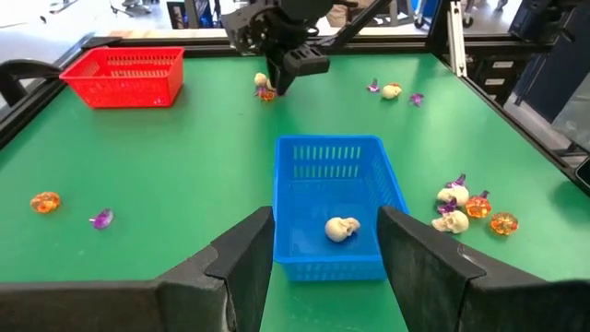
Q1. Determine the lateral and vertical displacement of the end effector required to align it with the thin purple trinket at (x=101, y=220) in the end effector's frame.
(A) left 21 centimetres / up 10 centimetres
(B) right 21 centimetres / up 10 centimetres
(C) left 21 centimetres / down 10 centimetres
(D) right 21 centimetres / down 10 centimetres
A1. C

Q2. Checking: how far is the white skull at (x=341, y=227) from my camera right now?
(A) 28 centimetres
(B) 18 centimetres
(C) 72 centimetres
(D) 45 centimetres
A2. A

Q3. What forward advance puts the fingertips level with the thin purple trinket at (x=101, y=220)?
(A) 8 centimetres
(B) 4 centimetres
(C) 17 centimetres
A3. C

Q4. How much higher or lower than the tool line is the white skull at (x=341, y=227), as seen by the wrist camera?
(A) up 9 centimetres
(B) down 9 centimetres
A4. B

